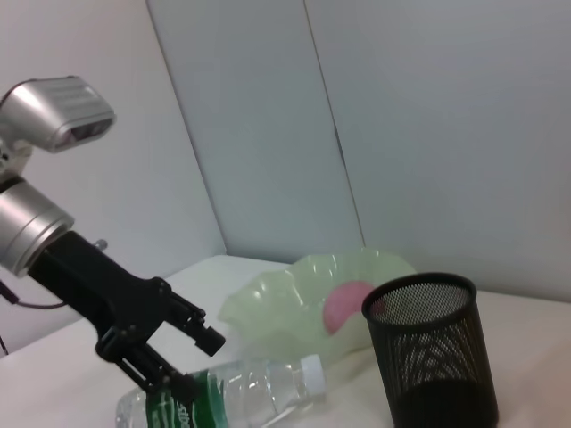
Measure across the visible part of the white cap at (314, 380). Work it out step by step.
Actual size ~ 3.3 cm
Edge pixels: (309, 356), (317, 395)
Size in pixels = sqrt((317 - 309)**2 + (395 - 356)**2) = 40 px
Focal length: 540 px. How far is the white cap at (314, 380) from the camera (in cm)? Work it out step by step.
Distance = focal length * actual size / size in pixels = 540 * 3.3 / 40 = 44.5 cm
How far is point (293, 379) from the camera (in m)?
0.46
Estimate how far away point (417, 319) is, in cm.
43.4
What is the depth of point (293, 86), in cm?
72.0
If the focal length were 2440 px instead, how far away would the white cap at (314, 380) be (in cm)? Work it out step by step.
Distance = focal length * actual size / size in pixels = 2440 * 3.3 / 40 = 201.3 cm
